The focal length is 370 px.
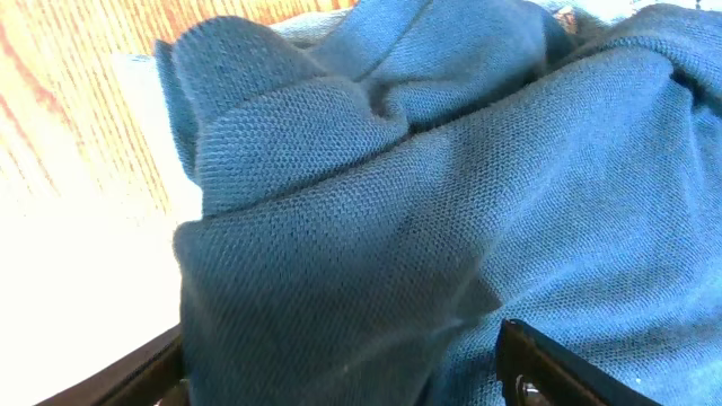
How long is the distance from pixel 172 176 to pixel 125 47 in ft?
0.20

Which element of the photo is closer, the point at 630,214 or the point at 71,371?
the point at 630,214

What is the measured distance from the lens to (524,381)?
0.08 metres

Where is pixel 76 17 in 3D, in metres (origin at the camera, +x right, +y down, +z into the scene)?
(-0.127, -0.083, 0.161)

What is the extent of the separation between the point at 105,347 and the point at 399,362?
161mm

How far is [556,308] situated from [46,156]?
0.691ft

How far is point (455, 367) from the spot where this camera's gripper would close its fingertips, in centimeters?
2.7

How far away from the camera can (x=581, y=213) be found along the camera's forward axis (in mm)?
104

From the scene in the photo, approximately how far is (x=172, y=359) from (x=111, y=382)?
0.01 meters

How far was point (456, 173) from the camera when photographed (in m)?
0.09

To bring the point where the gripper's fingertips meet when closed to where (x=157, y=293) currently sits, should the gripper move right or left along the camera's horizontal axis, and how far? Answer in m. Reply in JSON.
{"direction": "left", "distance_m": 0.099}

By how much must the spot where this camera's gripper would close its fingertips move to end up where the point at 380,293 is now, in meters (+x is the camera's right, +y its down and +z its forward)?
(0.005, -0.014, -0.014)

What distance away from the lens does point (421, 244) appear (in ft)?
0.28

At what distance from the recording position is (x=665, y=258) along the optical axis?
109mm

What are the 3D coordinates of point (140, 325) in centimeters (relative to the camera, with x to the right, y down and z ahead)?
(-10.8, 5.9, 17.6)

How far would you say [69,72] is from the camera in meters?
0.16

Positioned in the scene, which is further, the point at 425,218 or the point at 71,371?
the point at 71,371

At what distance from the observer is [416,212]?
87 mm

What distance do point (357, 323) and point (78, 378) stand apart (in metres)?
0.17

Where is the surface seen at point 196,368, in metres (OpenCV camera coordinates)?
(-0.035, 0.034, 0.076)

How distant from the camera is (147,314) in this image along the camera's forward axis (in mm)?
177

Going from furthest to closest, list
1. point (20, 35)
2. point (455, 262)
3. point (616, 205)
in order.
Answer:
point (20, 35) > point (616, 205) > point (455, 262)

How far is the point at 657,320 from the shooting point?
109 millimetres

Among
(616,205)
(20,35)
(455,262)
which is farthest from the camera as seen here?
(20,35)

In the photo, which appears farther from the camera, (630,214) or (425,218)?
(630,214)

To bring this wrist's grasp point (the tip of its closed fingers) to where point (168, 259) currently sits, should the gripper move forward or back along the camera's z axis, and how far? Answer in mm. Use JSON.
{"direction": "forward", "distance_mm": 82}
